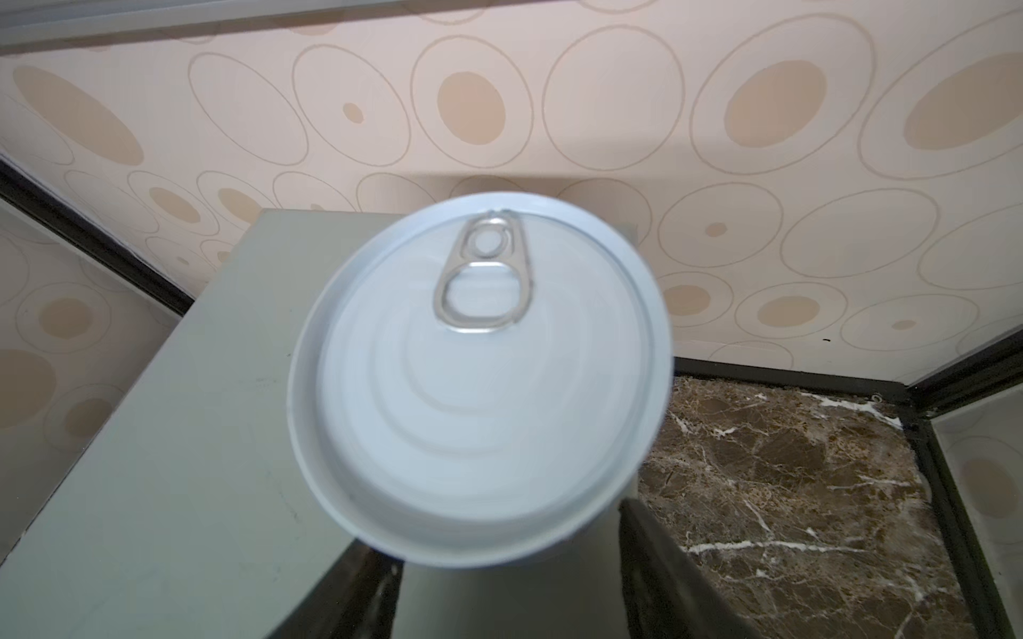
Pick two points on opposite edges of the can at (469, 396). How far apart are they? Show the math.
True size ≈ 8.2 cm
Opposite edges: (379, 550), (580, 208)
Size in pixels = √((580 − 379)² + (550 − 208)²) = 397 px
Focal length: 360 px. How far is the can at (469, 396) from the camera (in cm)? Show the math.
Depth = focal length × true size / size in pixels = 360 × 8.2 / 397 = 7.4 cm
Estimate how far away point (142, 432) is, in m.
0.144
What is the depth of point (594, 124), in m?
0.288
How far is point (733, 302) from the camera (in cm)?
42.3
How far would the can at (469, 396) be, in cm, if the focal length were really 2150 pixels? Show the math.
Depth = focal length × true size / size in pixels = 2150 × 8.2 / 397 = 44.4 cm
